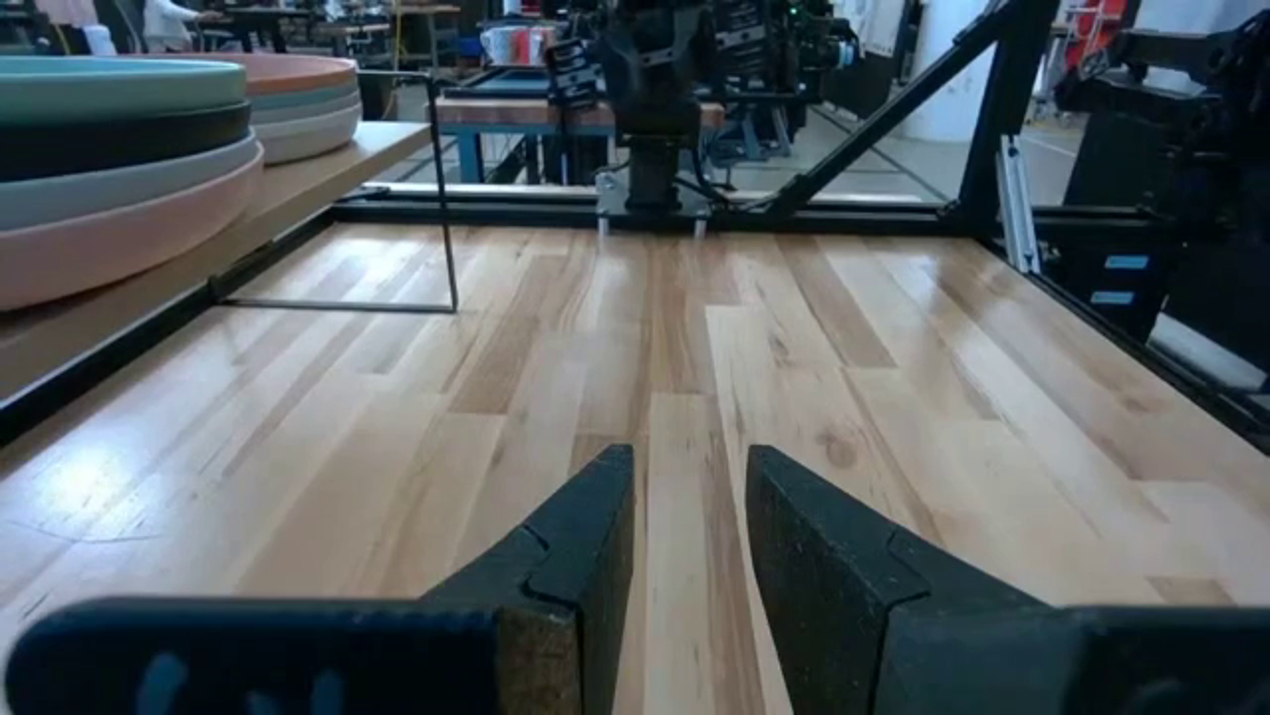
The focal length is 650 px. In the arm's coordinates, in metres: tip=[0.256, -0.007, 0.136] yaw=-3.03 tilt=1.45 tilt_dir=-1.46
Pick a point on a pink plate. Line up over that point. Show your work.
Pink plate: at (68, 257)
Going straight down, the gripper lands: below the image
Error right in the image: about -0.157 m
Error up in the image: about 0.069 m
Image right, in the arm's axes = (cos(yaw), sin(yaw)) = (cos(-3.03), sin(-3.03)) = (-0.994, -0.111)
Image up, in the arm's axes = (-sin(yaw), cos(yaw)) = (0.111, -0.994)
Move = error right * image right + error up * image up = -0.157 * (-0.994, -0.111) + 0.069 * (0.111, -0.994) = (0.164, -0.051) m
Goal = tip + move = (0.256, -0.007) + (0.164, -0.051) = (0.420, -0.058) m
Length of the move = sqrt(0.164^2 + (-0.051)^2) = 0.172 m
Lined up to begin with (within 0.02 m)? 0.172 >= 0.02, so no
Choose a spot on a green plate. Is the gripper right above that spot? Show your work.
Green plate: at (54, 88)
Going straight down, the gripper lands: below the image
Error right in the image: about -0.151 m
Error up in the image: about 0.077 m
Image right, in the arm's axes = (cos(yaw), sin(yaw)) = (cos(-3.03), sin(-3.03)) = (-0.994, -0.111)
Image up, in the arm's axes = (-sin(yaw), cos(yaw)) = (0.111, -0.994)
Move = error right * image right + error up * image up = -0.151 * (-0.994, -0.111) + 0.077 * (0.111, -0.994) = (0.159, -0.060) m
Goal = tip + move = (0.256, -0.007) + (0.159, -0.060) = (0.415, -0.067) m
Length of the move = sqrt(0.159^2 + (-0.060)^2) = 0.170 m
Lined up (within 0.02 m)? 0.170 >= 0.02, so no
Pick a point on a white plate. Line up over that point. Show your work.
White plate: at (76, 195)
Going straight down, the gripper lands: below the image
Error right in the image: about -0.151 m
Error up in the image: about 0.071 m
Image right, in the arm's axes = (cos(yaw), sin(yaw)) = (cos(-3.03), sin(-3.03)) = (-0.994, -0.111)
Image up, in the arm's axes = (-sin(yaw), cos(yaw)) = (0.111, -0.994)
Move = error right * image right + error up * image up = -0.151 * (-0.994, -0.111) + 0.071 * (0.111, -0.994) = (0.158, -0.054) m
Goal = tip + move = (0.256, -0.007) + (0.158, -0.054) = (0.414, -0.061) m
Length of the move = sqrt(0.158^2 + (-0.054)^2) = 0.167 m
Lined up to begin with (within 0.02 m)? 0.167 >= 0.02, so no
